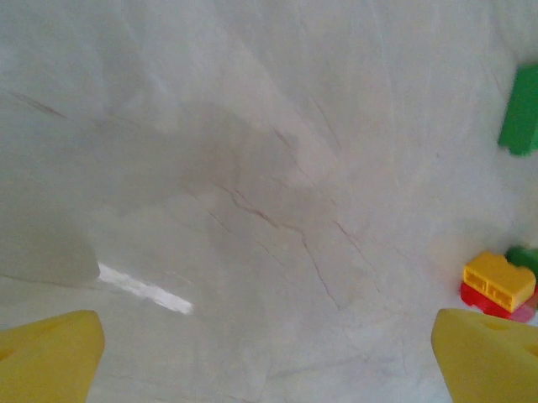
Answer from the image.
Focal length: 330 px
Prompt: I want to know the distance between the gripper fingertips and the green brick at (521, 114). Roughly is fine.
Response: About 16 centimetres.

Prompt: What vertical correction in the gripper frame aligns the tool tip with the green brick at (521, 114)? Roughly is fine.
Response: Up: 4 centimetres.

